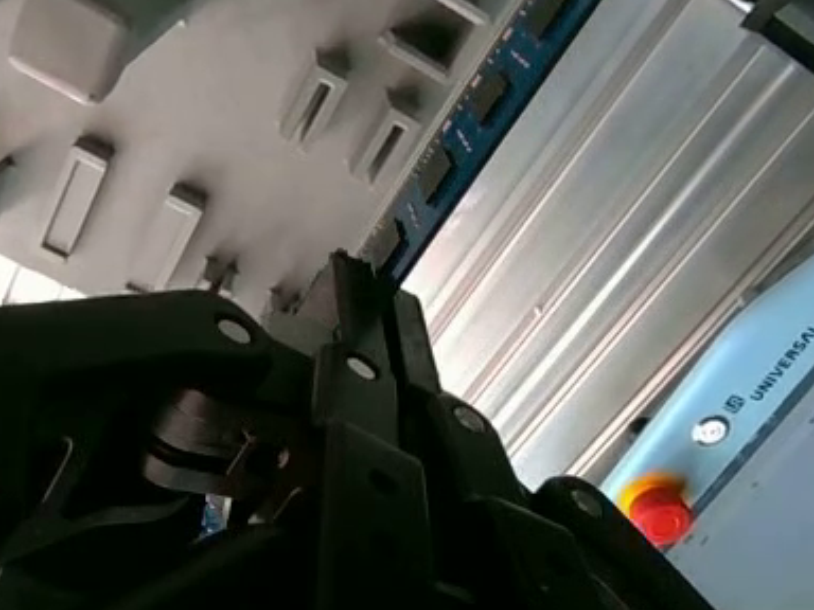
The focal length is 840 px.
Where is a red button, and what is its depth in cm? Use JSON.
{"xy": [658, 509], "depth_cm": 42.0}
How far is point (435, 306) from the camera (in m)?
0.43
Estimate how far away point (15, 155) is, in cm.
38.8
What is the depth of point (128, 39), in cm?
23.4
